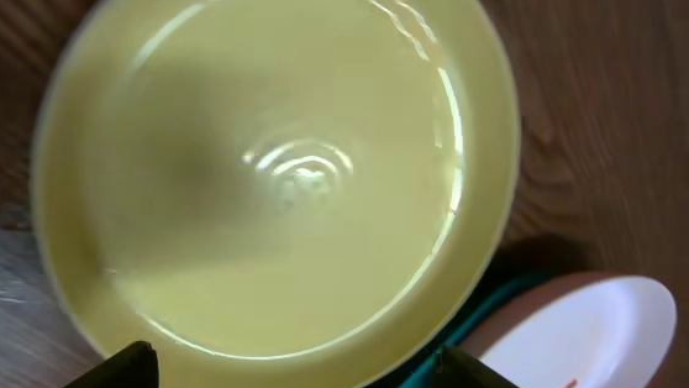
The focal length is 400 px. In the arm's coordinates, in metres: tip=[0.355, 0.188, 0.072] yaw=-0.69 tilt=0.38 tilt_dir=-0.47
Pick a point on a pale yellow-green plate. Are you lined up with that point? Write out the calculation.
Pale yellow-green plate: pixel (275, 152)
Going straight down, the gripper lands at: (222, 235)
Error right in the picture ~ 0.024 m
Error up in the picture ~ 0.033 m
Picture right, in the arm's axes = (cos(yaw), sin(yaw)) = (cos(-0.69), sin(-0.69)) = (0.771, -0.637)
Picture up, in the arm's axes = (-sin(yaw), cos(yaw)) = (0.637, 0.771)
Move = error right * picture right + error up * picture up = 0.024 * (0.771, -0.637) + 0.033 * (0.637, 0.771) = (0.040, 0.010) m
New position = tip + move = (0.355, 0.188) + (0.040, 0.010) = (0.395, 0.198) m
Distance to move = sqrt(0.040**2 + 0.010**2) = 0.041 m
Lined up (within 0.02 m)? 0.041 >= 0.02, so no
